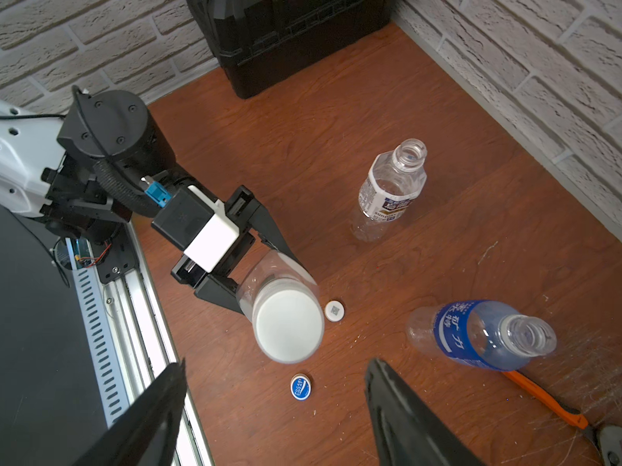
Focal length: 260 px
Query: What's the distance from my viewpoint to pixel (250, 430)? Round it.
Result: Roughly 38 centimetres.
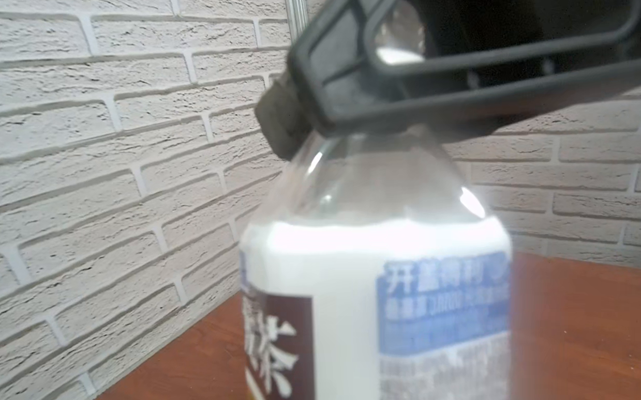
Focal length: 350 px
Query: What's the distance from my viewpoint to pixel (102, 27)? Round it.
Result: Roughly 52 centimetres.
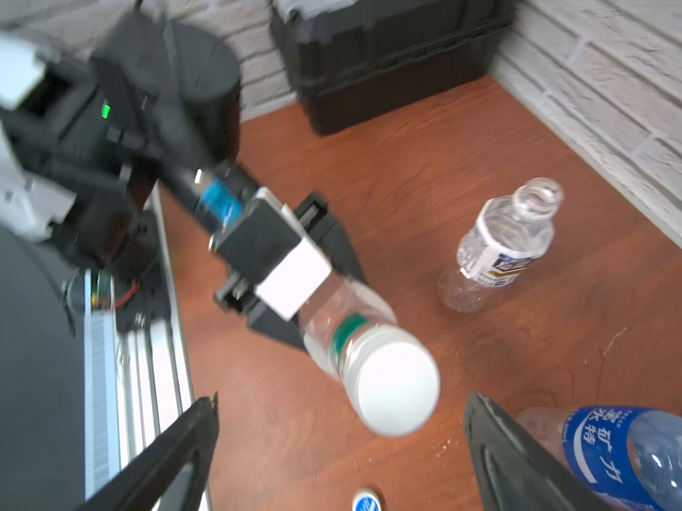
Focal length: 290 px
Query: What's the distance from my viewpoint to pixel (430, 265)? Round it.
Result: Roughly 43 centimetres.
